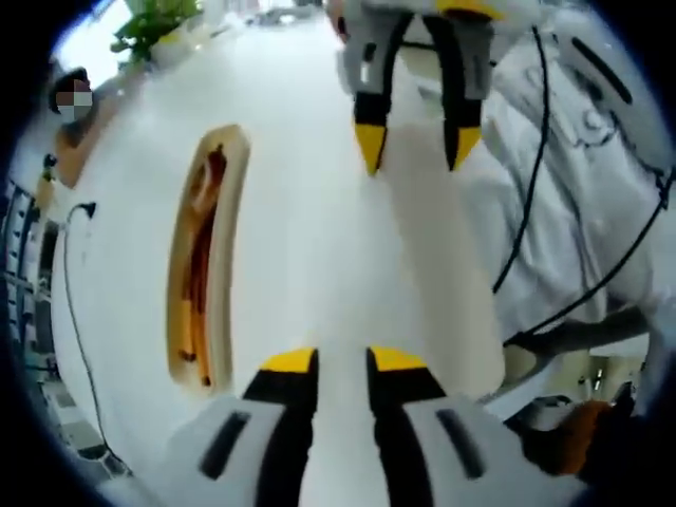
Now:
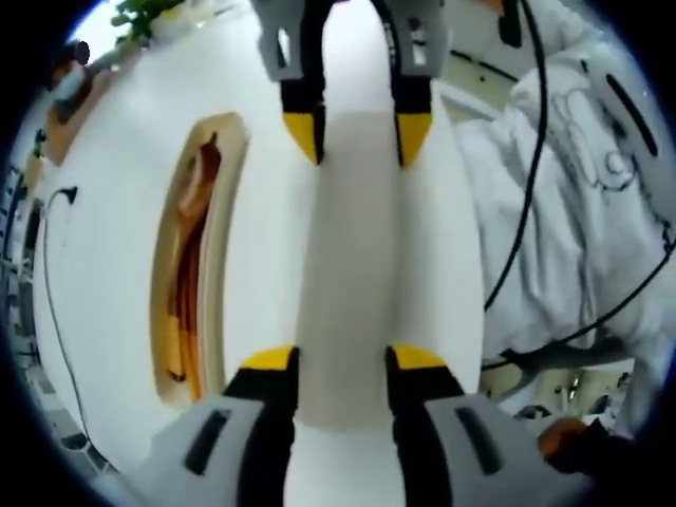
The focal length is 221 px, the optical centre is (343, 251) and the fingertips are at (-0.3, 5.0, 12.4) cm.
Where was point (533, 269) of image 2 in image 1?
[525, 238]
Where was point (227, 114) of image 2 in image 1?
[230, 126]
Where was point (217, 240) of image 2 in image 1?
[224, 235]
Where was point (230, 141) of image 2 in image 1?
[234, 149]
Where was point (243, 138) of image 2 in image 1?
[244, 146]
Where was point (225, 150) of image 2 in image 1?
[229, 157]
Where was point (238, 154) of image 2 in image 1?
[240, 160]
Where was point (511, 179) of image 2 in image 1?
[491, 154]
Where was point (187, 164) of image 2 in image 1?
[198, 171]
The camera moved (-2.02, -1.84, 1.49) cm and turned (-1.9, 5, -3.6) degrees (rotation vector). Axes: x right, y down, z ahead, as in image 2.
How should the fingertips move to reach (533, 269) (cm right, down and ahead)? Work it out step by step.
Match in image 1: (525, 238)
Lens distortion: too large to triangulate
Depth by eye: about 13.4 cm
Right of the camera: about 16.0 cm
Down from the camera: about 1.5 cm
From the fingertips = (right, down, depth) - fingertips = (16.0, 1.5, 13.4) - (-0.3, 5.0, 12.4) = (16.3, -3.5, 1.0) cm
Would closing now pinch that exact spot? no
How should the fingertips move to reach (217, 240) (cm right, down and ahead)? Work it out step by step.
Match in image 1: (224, 235)
Lens distortion: too large to triangulate
Depth by eye: about 13.0 cm
Right of the camera: about -8.4 cm
Down from the camera: about -0.8 cm
From the fingertips = (right, down, depth) - fingertips = (-8.4, -0.8, 13.0) - (-0.3, 5.0, 12.4) = (-8.1, -5.8, 0.6) cm
Would closing now pinch that exact spot? no
